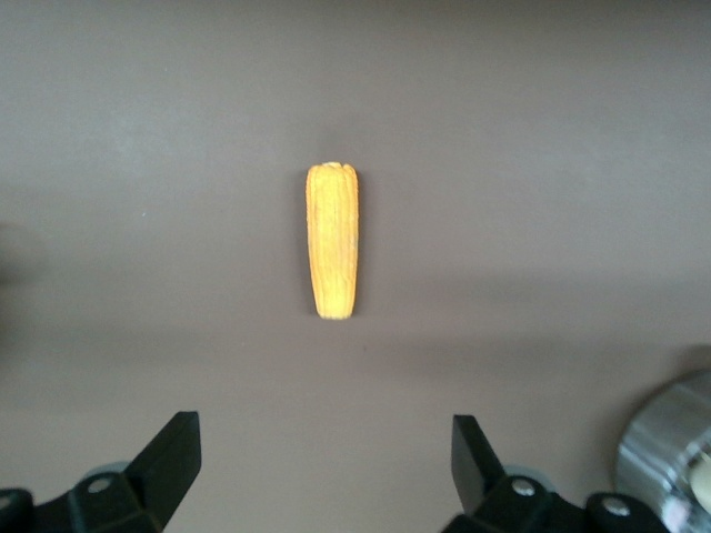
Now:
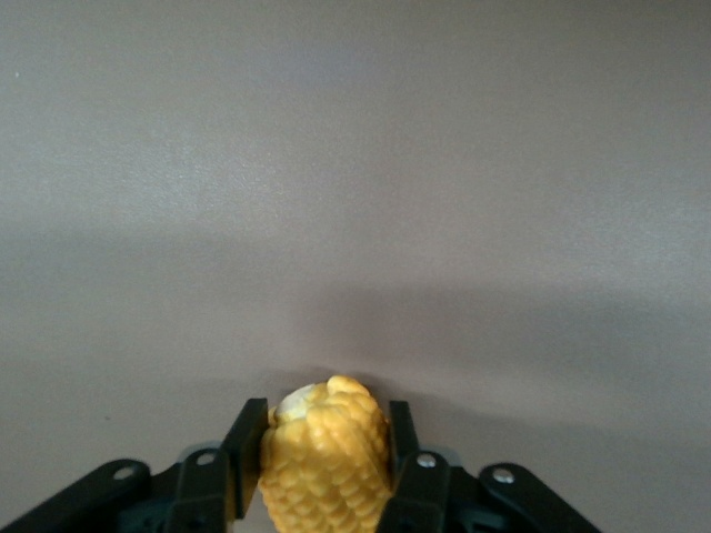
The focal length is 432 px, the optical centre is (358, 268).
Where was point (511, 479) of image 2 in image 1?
on the gripper
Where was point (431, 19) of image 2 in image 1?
[331, 35]
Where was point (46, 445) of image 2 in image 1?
[196, 225]
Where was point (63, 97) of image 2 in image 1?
[186, 78]
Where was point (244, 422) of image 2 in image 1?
on the gripper
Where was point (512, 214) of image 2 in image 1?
[370, 110]
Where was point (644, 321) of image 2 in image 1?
[424, 147]
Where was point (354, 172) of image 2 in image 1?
[309, 99]
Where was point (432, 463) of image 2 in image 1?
on the gripper
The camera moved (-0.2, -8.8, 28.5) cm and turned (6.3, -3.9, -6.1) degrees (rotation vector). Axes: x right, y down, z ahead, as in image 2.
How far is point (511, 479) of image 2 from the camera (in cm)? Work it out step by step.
Same point in image 1: it moves with the camera, so can't triangulate
Depth by eye ≈ 10.5 cm
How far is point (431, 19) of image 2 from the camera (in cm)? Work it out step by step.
Same point in image 1: (331, 35)
Lens distortion: small
With the camera's turn undone = (331, 35) rotated by (-6.3, 3.9, 6.1) degrees = (382, 93)
Shift in y = 93 − 19 = 74 px
Pixels from centre = 93 − 268 = -175 px
Depth = (focal length × move down − pixels from centre × move ahead) / shift = (432 × (-8.8) − (-175) × 28.5) / 74 = (-3801.6 − (-4987.5)) / 74 = 1185.9 / 74 = 16.0 cm
